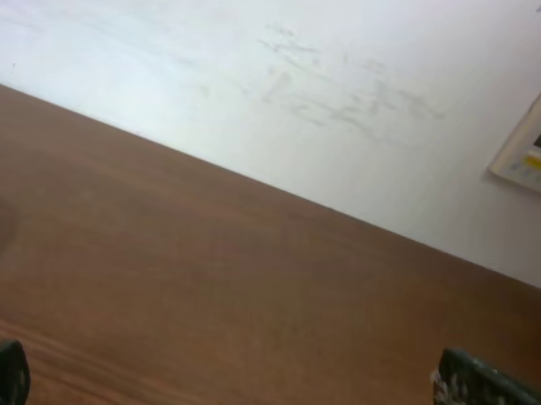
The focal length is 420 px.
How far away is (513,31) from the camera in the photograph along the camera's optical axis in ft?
1.78

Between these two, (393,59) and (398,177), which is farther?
(398,177)

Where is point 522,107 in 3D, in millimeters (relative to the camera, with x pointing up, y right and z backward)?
(125, 331, -583)

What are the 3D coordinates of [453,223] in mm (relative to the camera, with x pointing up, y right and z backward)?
(-33, 279, -664)

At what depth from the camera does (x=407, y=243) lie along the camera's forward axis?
65.5 cm

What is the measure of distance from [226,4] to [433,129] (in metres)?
0.33

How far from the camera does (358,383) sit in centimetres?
35.3

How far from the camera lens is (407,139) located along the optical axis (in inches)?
23.93

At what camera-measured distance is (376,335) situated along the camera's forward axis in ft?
1.38

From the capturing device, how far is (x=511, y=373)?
45.8 centimetres

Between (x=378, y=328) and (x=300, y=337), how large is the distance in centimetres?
10.3

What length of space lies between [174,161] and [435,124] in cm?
36.4

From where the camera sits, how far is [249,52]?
1.837 feet

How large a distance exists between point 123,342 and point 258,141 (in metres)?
0.39

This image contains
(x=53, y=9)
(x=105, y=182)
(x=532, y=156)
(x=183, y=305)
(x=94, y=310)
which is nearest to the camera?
(x=94, y=310)

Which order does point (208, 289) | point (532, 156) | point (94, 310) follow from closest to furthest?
point (94, 310), point (208, 289), point (532, 156)

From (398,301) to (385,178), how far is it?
0.21 meters

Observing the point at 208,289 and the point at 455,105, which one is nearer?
the point at 208,289

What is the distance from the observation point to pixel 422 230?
670mm

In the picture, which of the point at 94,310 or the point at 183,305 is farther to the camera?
the point at 183,305

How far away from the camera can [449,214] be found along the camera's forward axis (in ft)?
2.16

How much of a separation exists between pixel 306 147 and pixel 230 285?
0.28m

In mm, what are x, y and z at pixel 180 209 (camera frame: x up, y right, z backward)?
(-8, -106, -482)
